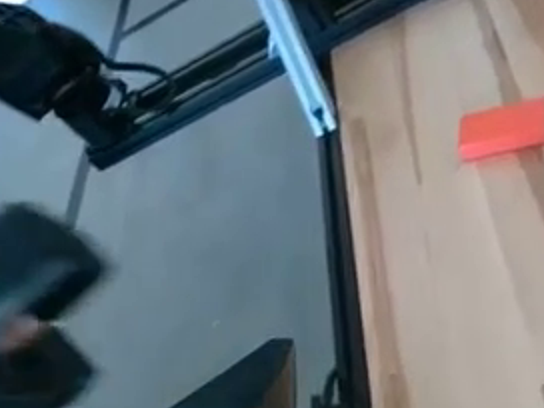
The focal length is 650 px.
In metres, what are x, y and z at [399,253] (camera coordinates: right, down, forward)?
(0.086, 0.033, 0.430)

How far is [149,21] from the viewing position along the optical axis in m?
3.213

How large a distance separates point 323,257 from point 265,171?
1527 millimetres

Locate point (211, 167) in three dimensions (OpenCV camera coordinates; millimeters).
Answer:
(-187, -114, 2167)

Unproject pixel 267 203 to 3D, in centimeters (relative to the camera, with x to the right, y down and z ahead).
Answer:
(-0.7, 0.0, 189.7)

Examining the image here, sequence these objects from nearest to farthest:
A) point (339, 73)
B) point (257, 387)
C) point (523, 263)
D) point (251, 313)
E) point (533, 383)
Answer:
point (257, 387) < point (533, 383) < point (523, 263) < point (339, 73) < point (251, 313)

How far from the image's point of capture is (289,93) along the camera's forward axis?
0.598 m

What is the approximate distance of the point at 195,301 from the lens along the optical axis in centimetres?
182.5

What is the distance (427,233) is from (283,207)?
1425mm

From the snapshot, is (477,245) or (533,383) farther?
(477,245)

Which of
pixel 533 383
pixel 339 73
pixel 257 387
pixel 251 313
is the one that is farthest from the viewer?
pixel 251 313

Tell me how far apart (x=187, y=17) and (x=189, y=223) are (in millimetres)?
1324

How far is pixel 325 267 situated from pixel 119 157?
32.8 centimetres

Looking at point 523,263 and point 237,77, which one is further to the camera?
point 237,77

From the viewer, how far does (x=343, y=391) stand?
0.389 metres

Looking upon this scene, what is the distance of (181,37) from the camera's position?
2.945 meters

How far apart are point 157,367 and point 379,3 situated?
137.4cm

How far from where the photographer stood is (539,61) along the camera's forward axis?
1.503ft

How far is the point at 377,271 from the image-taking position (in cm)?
43.1

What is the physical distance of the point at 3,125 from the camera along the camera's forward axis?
3368 millimetres

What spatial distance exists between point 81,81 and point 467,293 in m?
0.447

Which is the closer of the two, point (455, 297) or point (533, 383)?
point (533, 383)

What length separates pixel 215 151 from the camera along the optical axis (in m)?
2.208
